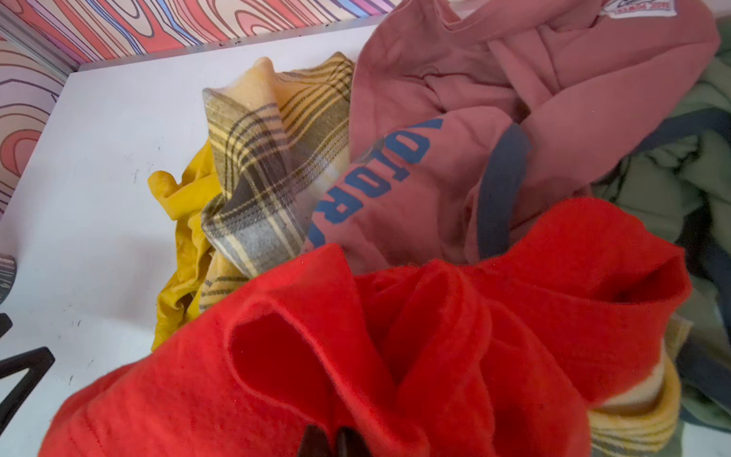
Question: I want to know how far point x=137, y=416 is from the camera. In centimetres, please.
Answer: Approximately 10.0 centimetres

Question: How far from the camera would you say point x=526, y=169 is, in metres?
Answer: Approximately 0.200 metres

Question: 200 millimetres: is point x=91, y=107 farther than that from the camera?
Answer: Yes

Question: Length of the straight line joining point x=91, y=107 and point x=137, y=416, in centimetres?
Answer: Approximately 64.4 centimetres

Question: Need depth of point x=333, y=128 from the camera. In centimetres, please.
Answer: Approximately 22.3 centimetres

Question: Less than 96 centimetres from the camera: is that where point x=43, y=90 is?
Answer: Yes

